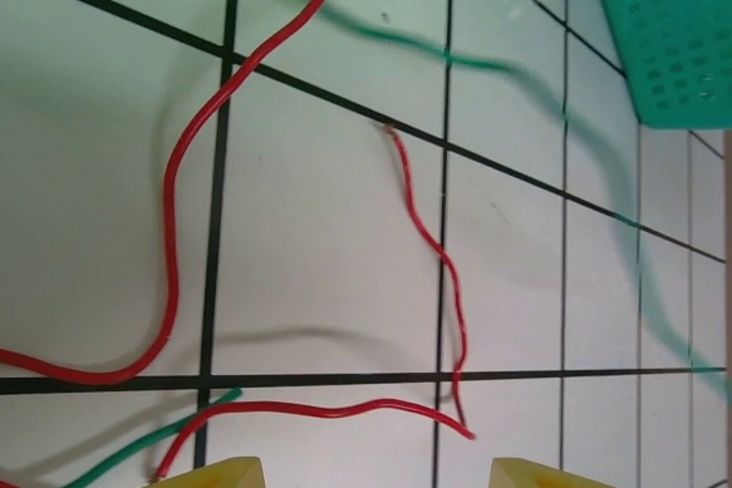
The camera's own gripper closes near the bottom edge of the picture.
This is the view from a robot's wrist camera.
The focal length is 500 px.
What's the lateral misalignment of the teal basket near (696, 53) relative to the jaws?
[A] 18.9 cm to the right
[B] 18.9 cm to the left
[A]

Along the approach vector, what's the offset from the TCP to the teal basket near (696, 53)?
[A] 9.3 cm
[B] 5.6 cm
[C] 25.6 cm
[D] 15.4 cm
[C]

